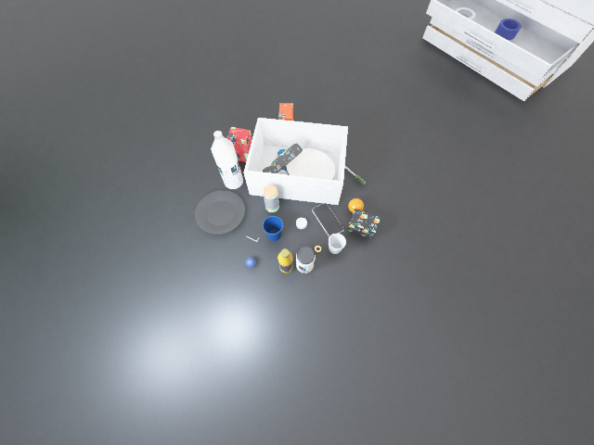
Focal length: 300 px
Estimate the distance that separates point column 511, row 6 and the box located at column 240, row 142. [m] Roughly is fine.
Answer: 1.6 m
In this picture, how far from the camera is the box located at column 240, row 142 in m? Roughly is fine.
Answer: 1.3 m
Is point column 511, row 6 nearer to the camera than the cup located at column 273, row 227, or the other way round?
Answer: The cup located at column 273, row 227
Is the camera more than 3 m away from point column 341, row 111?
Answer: No
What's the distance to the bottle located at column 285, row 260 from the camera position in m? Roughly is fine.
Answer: 1.1 m
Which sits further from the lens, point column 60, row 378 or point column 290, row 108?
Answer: Point column 290, row 108
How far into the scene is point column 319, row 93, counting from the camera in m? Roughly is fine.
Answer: 1.7 m
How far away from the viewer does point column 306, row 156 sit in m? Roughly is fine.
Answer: 1.4 m
